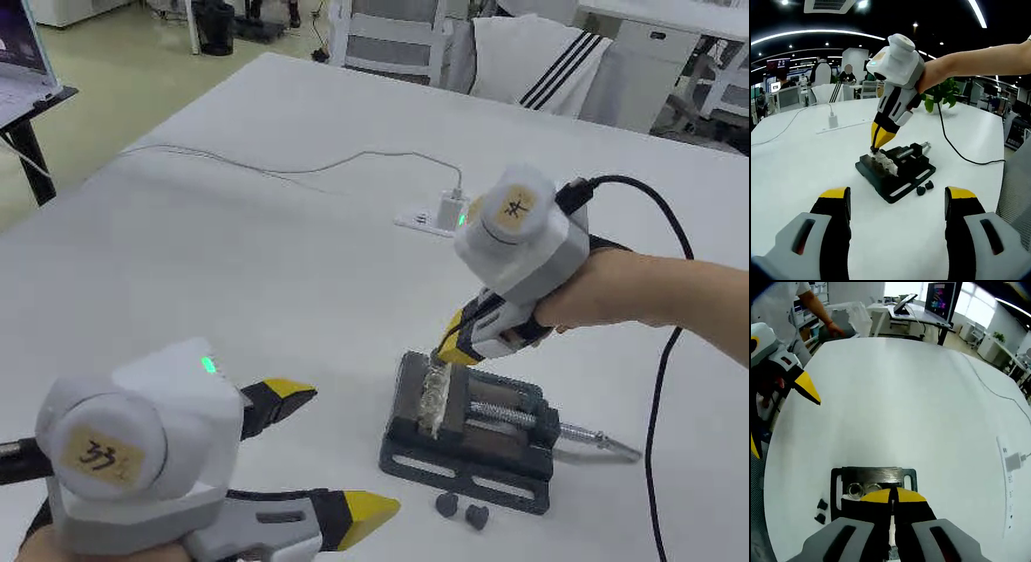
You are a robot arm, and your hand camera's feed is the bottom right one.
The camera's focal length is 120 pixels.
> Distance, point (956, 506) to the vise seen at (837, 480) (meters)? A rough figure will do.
0.21
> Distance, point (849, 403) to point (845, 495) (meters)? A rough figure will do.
0.18
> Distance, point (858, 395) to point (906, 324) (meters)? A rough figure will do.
3.72
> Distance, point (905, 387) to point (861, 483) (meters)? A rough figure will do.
0.23
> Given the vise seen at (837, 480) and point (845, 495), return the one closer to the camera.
point (845, 495)
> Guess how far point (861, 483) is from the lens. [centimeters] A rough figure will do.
13
